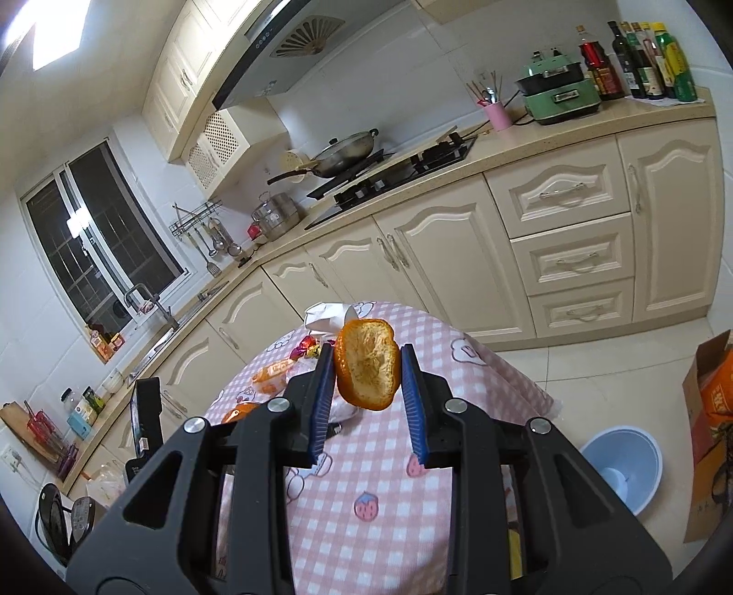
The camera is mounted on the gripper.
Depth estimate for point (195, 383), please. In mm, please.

Looks like 1077mm.

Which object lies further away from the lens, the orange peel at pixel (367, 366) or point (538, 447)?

The more distant is the orange peel at pixel (367, 366).

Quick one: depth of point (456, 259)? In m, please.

Around 0.91m.

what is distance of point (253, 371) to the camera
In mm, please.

556mm or so.

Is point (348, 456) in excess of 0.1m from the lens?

Yes.

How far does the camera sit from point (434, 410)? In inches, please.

It's roughly 3in from the lens.

